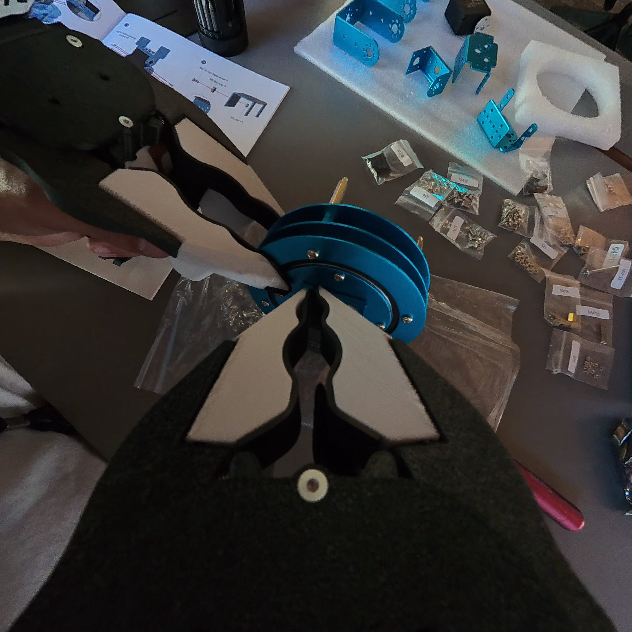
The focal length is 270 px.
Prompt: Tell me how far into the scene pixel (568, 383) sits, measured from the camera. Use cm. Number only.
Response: 24.7

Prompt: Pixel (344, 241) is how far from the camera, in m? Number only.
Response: 0.130

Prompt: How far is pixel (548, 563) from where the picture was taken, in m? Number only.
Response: 0.045

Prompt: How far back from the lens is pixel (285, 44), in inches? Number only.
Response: 12.8

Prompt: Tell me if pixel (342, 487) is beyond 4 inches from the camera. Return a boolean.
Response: false

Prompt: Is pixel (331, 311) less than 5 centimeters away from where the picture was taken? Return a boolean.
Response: false

